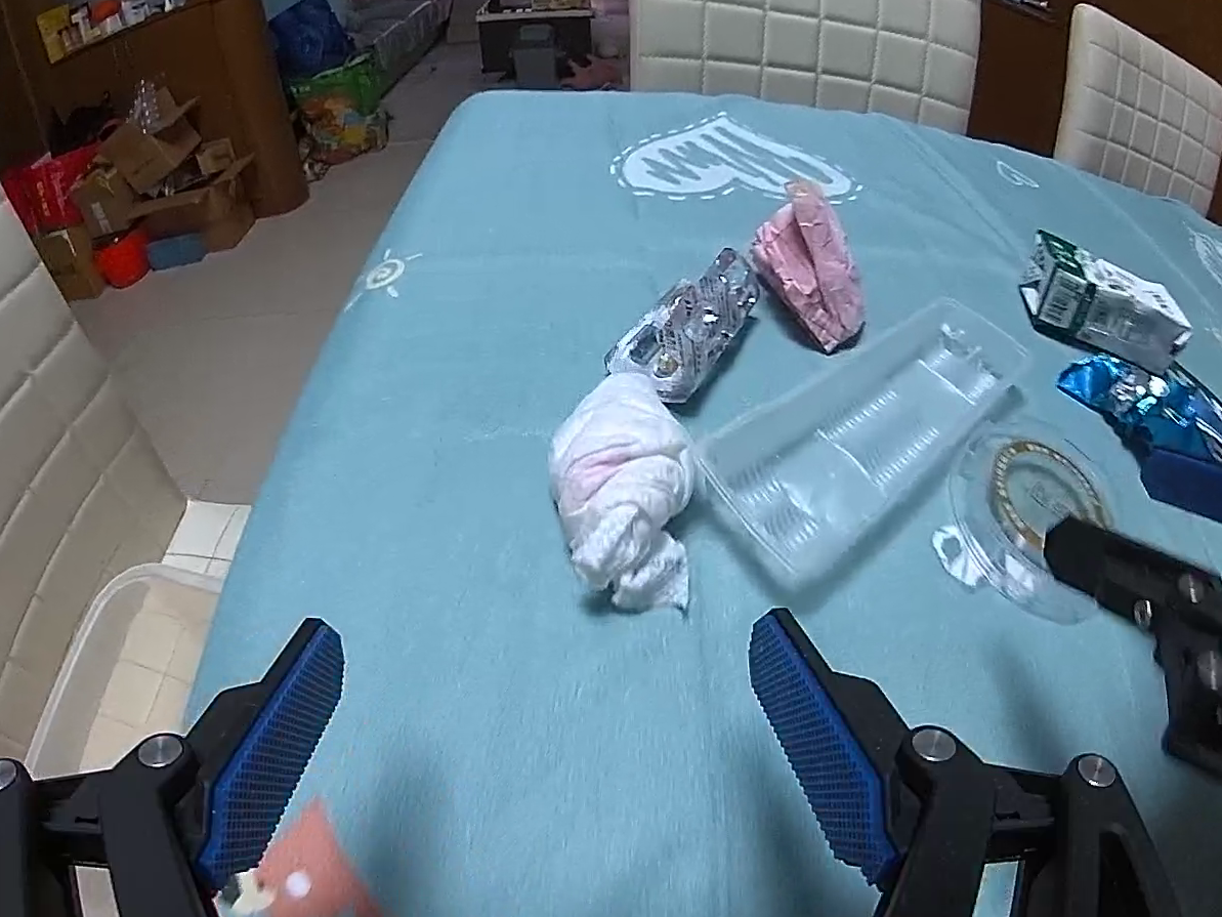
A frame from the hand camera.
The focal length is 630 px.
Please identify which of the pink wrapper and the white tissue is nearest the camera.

The white tissue

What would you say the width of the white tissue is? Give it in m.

0.040 m

